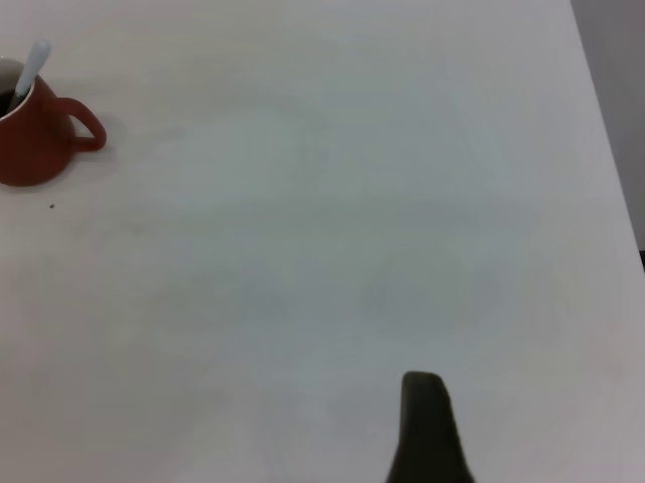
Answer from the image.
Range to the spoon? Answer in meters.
0.537 meters.

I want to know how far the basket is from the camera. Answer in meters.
I can't see the basket here.

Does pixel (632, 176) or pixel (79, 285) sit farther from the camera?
Pixel (632, 176).

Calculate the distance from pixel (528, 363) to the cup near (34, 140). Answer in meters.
0.463 meters.

